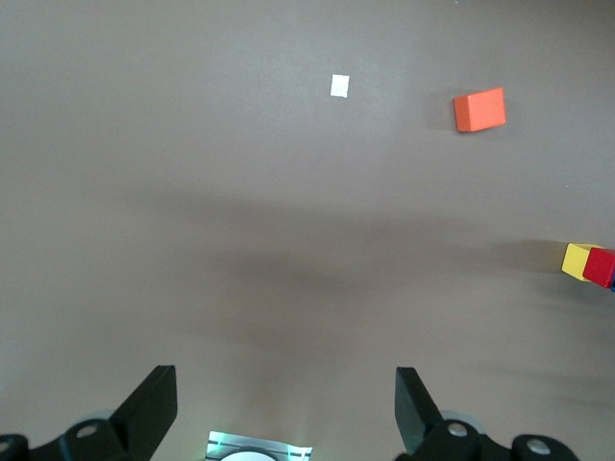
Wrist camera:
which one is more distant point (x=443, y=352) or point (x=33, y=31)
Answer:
Point (x=443, y=352) is further.
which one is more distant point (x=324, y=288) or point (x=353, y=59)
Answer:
Point (x=324, y=288) is further.
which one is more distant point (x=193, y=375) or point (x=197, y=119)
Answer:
Point (x=193, y=375) is further.
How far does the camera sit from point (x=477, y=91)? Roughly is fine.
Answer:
Roughly 541 millimeters from the viewpoint.
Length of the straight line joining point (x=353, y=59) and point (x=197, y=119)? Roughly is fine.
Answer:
Around 239 millimeters.
